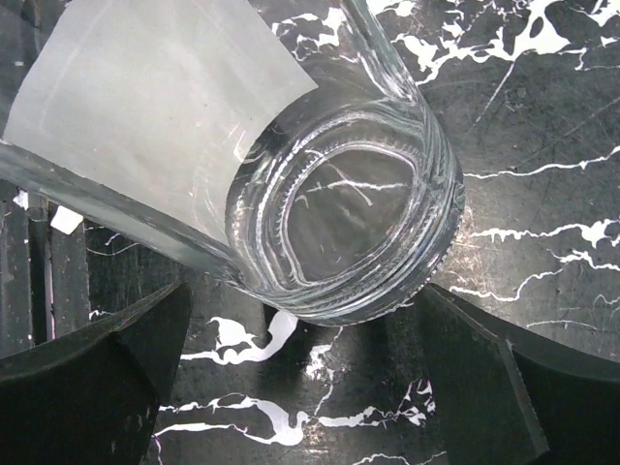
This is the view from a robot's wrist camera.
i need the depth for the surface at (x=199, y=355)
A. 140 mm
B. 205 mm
B
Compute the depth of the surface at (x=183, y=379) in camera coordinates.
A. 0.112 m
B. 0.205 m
B
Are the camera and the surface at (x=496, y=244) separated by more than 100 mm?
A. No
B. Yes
B
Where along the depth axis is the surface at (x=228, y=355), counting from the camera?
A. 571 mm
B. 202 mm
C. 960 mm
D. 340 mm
B
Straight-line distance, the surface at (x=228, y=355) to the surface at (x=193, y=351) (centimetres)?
1.8 cm
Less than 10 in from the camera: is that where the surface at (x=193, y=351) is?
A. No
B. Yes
B
